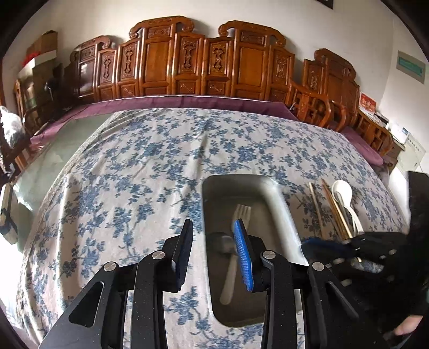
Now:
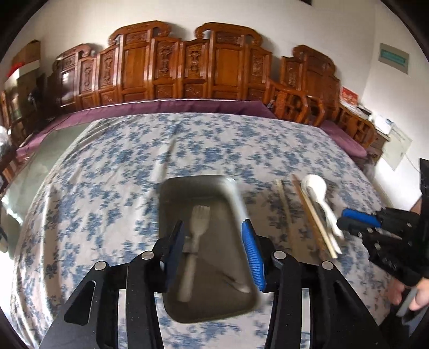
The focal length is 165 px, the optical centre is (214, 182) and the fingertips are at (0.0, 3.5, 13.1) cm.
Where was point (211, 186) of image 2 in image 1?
[252, 186]
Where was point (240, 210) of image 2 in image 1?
[284, 212]
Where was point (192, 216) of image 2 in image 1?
[233, 216]
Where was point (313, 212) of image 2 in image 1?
[341, 217]
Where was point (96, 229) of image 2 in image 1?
[125, 225]
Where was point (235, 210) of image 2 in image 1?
[276, 212]
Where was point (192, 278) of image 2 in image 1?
[233, 280]
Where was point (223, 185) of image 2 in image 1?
[264, 185]
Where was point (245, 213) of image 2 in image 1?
[288, 215]
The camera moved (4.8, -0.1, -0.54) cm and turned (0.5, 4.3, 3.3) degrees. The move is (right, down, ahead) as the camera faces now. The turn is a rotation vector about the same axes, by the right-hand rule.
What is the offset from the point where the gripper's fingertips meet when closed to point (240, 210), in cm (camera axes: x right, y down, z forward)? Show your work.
Same point in image 1: (284, 212)
Lens distortion: too large to triangulate
Depth: about 23.8 cm
Right of the camera: about 3.9 cm
Down from the camera: about 4.1 cm
Offset = (right, down, depth) - fingertips = (3.9, 4.1, 23.8) - (0.0, 3.5, 13.1) = (3.9, 0.6, 10.7) cm
If I closed now, would that point be between the fingertips? no
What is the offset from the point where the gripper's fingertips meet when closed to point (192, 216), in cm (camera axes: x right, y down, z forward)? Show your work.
Same point in image 1: (233, 216)
Lens distortion: small
With the camera's turn undone = (233, 216) rotated by (-0.5, -4.3, -3.3) degrees = (223, 216)
Parallax in x = 223 - 192 = 31 px
Pixels from centre = 223 - 214 = 9 px
Depth = (focal length * move right - pixels from centre * move ahead) / parallax = (165 * 4.8 - 9 * (-0.54)) / 31 = (792 - (-4.86)) / 31 = 796.86 / 31 = 25.7 cm
Right of the camera = (x - centre x) * depth / focal length = (192 - 214) * 25.7 / 165 = -3.4 cm
Down from the camera = (y - centre y) * depth / focal length = (216 - 182) * 25.7 / 165 = 5.3 cm
Offset = (right, down, depth) - fingertips = (-3.4, 5.3, 25.7) - (0.0, 3.5, 13.1) = (-3.4, 1.8, 12.6) cm
If I closed now, would that point be between the fingertips? no
